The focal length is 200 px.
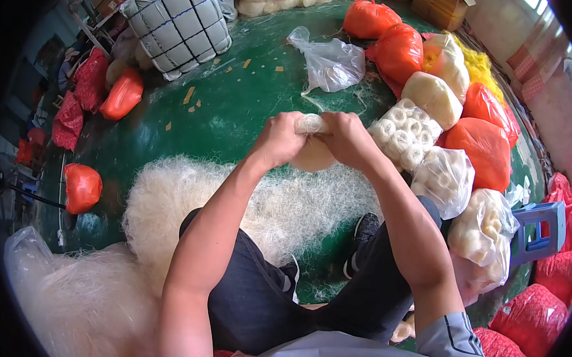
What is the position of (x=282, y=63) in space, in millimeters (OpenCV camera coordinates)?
(-29, -720, 1096)

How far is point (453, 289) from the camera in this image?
0.611 feet

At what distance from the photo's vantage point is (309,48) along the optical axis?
1039 mm

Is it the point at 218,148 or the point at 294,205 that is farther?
the point at 218,148

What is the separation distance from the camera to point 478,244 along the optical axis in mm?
487

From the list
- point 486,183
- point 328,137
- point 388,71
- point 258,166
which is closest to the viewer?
point 258,166

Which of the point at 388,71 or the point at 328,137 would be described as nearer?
the point at 328,137

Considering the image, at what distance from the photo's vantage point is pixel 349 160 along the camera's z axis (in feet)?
1.00

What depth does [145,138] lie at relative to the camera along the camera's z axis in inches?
41.24

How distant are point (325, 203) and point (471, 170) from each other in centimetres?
68.7

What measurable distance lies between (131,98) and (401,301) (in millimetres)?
1862

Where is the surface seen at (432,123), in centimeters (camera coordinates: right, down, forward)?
(67.7, -25.9, 71.3)

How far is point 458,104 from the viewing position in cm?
67.7

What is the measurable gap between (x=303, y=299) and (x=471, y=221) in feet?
2.64

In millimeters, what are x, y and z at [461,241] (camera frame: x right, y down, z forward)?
(739, 270, 565)

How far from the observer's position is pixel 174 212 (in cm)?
64.4

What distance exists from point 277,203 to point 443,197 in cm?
71.5

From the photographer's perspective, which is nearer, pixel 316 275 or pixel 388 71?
pixel 316 275

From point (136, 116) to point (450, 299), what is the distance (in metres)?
1.81

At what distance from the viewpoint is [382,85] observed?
0.99 meters

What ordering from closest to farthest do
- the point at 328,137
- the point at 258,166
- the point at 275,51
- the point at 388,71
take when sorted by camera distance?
the point at 258,166 < the point at 328,137 < the point at 388,71 < the point at 275,51

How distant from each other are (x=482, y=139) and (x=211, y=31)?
1677 millimetres

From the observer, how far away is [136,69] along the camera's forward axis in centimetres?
118.4
